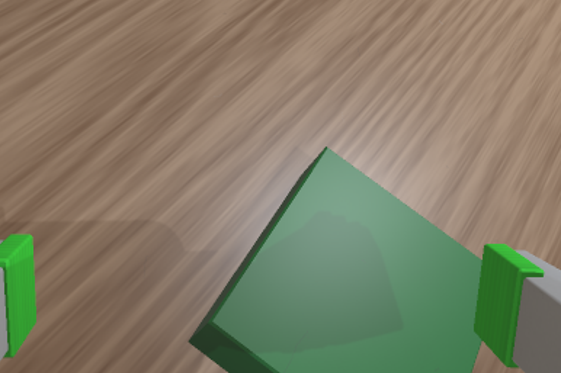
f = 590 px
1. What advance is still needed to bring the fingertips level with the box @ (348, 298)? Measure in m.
0.054m.
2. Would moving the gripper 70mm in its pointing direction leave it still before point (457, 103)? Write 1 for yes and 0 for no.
1
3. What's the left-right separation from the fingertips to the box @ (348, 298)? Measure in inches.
Right by 1.3in.
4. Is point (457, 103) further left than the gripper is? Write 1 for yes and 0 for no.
0
